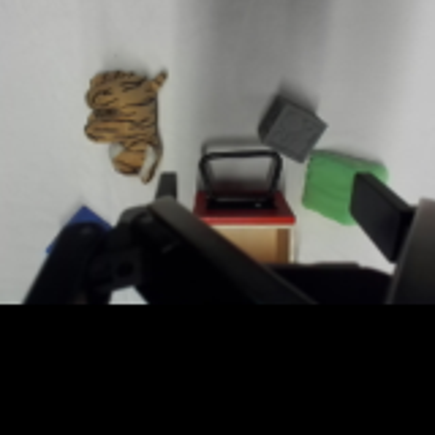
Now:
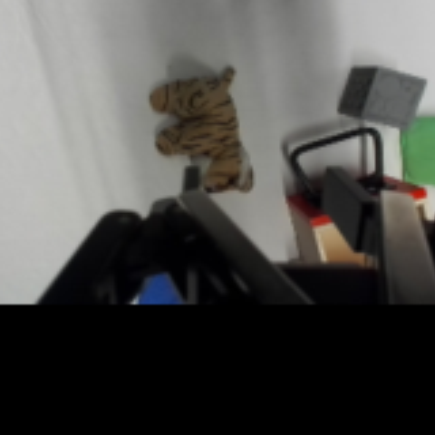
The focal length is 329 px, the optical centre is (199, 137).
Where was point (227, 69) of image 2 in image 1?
[161, 71]
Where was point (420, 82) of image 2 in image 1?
[321, 126]
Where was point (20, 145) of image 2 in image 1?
out of view
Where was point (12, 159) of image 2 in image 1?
out of view
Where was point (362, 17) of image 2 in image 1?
[296, 53]
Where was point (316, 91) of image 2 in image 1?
[240, 108]
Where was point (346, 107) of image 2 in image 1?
[261, 130]
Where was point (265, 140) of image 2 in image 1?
[186, 140]
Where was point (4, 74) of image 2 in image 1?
out of view
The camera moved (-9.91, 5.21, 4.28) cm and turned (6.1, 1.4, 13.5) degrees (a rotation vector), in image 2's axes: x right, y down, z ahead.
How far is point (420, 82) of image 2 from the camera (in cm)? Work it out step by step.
Same point in image 1: (321, 126)
Lens distortion: small
Corrected for the turn = (321, 126) rotated by (-6.1, -1.4, -13.5) degrees = (310, 134)
Parallax in x = 310 - 420 = -110 px
Pixels from centre = 310 - 199 = 111 px
Depth = (focal length * move right - pixels from centre * move ahead) / parallax = (329 * (-9.91) - 111 * 4.28) / (-110) = (-3260.39 - 475.08) / (-110) = -3735.47 / (-110) = 34.0 cm
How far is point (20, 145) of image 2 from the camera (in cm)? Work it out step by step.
Same point in image 1: out of view, so can't triangulate
Estimated depth: about 37.9 cm
